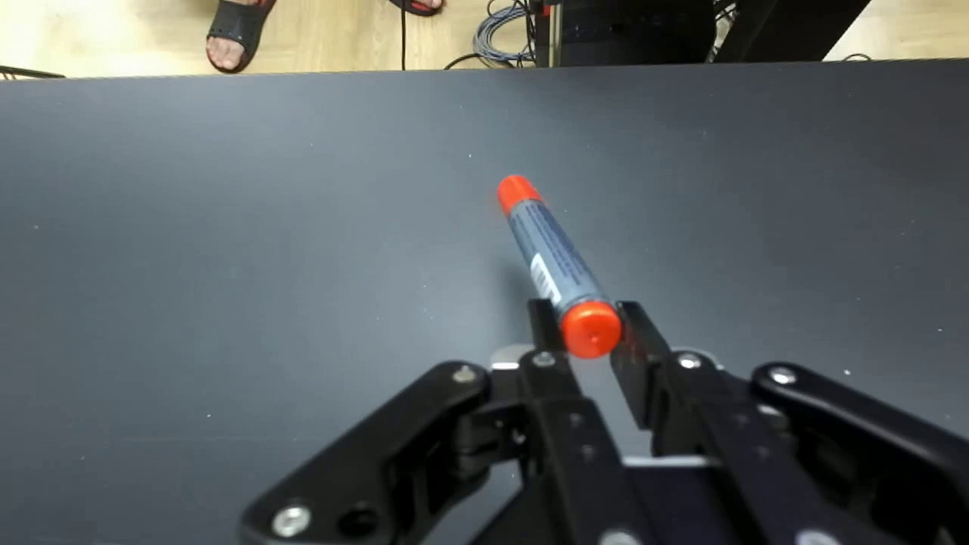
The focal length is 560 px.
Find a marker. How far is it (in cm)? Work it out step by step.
Position in the image: (563, 278)
Edge pixels: (532, 278), (578, 254)
Apparent span = sqrt((578 - 532)**2 + (278 - 254)**2) = 52 px
Actual span ~ 1.7 cm
Depth = focal length * actual span / apparent span = 560 * 1.7 / 52 = 18.3 cm
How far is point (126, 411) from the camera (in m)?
0.32
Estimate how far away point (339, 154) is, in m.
0.36
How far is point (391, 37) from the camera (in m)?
1.46
